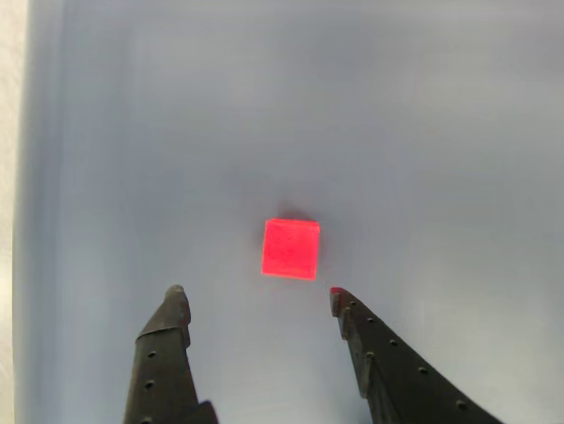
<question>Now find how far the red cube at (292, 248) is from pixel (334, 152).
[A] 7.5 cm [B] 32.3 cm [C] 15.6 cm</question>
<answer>A</answer>
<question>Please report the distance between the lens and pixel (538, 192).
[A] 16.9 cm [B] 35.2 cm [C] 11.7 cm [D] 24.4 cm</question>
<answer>A</answer>
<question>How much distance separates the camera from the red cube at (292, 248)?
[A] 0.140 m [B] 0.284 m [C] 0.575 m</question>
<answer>A</answer>
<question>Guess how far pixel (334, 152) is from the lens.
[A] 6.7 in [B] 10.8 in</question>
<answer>A</answer>
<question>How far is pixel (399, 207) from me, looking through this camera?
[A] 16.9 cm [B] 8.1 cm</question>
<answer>A</answer>
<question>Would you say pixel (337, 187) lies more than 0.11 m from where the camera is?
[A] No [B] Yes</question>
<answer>B</answer>
